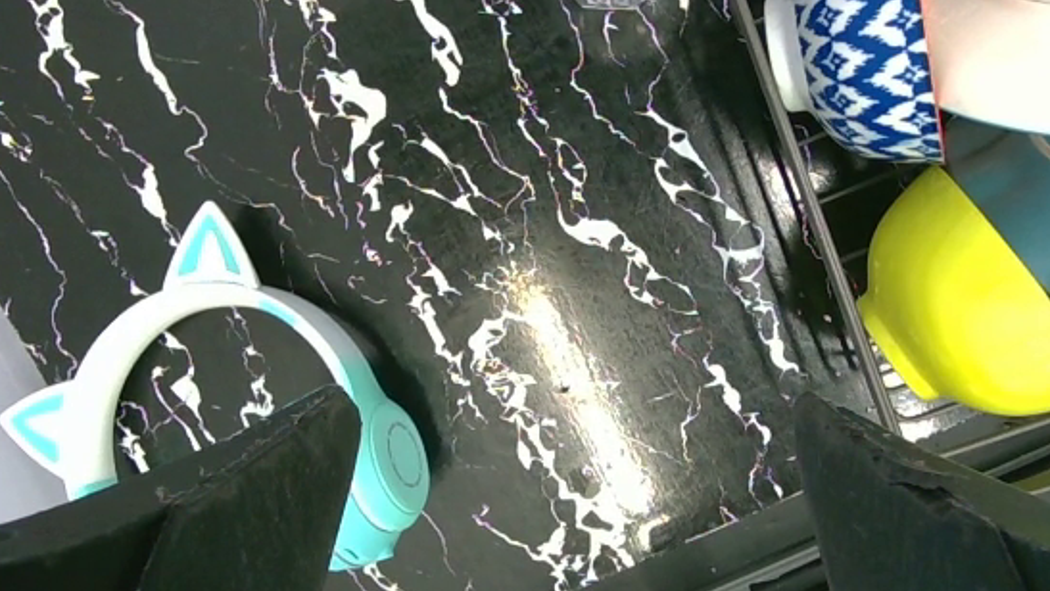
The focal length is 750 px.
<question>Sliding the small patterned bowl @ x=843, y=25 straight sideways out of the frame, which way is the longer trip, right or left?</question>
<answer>left</answer>
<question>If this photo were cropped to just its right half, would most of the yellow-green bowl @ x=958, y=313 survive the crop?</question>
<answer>yes</answer>
